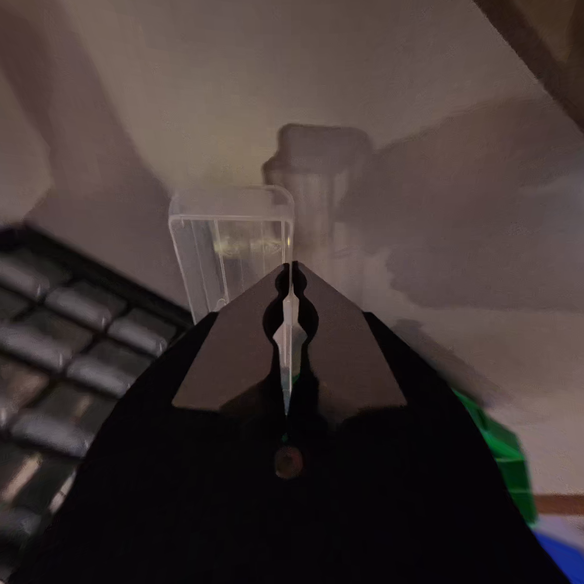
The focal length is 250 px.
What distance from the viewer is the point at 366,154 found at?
150 mm

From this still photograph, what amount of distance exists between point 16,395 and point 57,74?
9.11 inches

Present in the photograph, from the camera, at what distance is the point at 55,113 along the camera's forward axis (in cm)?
17.5

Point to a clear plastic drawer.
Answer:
(231, 240)

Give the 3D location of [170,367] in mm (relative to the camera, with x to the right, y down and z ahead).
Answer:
(-37, 23, 74)

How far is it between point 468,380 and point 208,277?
28.9 centimetres

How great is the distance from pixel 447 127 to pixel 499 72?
2.6 cm

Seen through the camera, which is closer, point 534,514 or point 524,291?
point 524,291

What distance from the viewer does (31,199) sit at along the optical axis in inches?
9.21

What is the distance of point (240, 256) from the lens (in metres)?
0.172

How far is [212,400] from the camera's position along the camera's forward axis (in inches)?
2.57

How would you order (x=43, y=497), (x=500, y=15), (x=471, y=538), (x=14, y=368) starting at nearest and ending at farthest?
(x=471, y=538), (x=500, y=15), (x=43, y=497), (x=14, y=368)

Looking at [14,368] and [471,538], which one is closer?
[471,538]

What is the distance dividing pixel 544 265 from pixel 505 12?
0.147m

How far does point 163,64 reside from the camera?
143 millimetres

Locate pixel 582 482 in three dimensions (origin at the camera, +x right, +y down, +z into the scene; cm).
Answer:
(43.3, 28.4, 36.5)

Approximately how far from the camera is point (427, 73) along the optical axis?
122 millimetres

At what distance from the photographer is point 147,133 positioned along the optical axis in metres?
0.170
